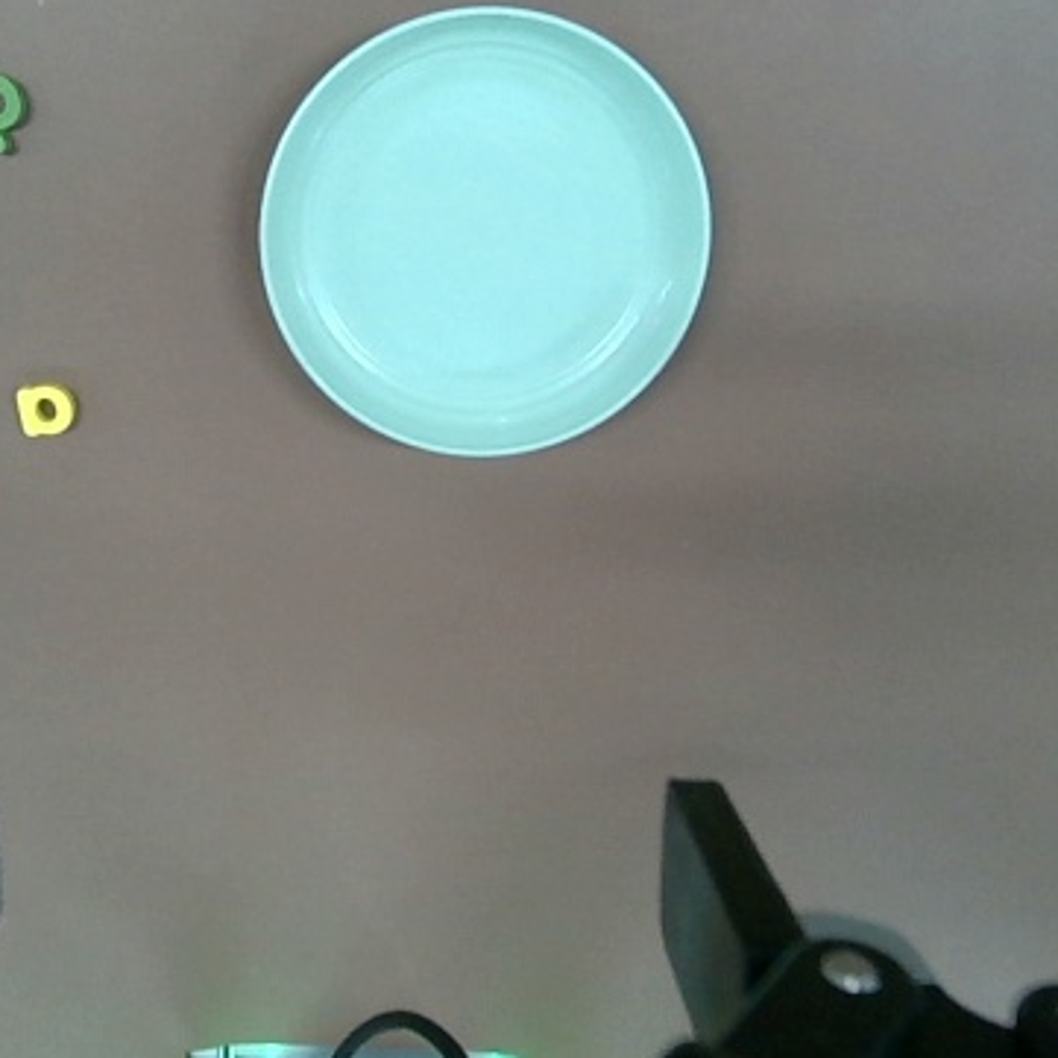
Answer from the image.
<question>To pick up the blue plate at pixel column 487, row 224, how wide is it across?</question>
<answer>The blue plate at pixel column 487, row 224 is approximately 19.7 cm in width.</answer>
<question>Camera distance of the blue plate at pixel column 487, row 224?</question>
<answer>In camera coordinates, the blue plate at pixel column 487, row 224 has a depth of 51.7 cm.</answer>
